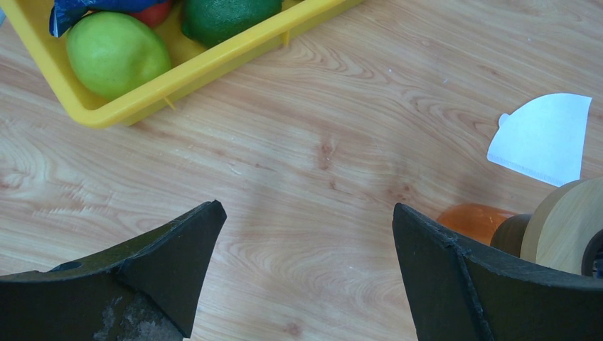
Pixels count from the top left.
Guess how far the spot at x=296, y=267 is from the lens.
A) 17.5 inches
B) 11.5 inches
B
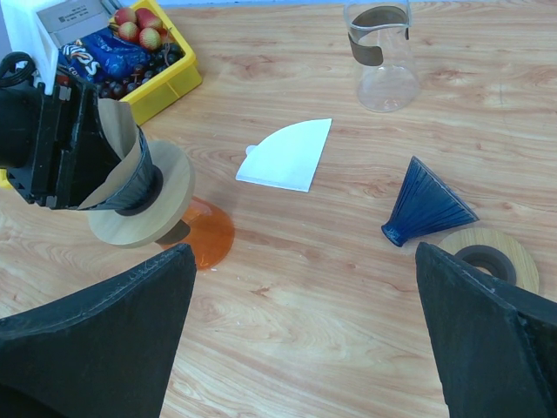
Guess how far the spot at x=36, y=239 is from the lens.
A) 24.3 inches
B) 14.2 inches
A
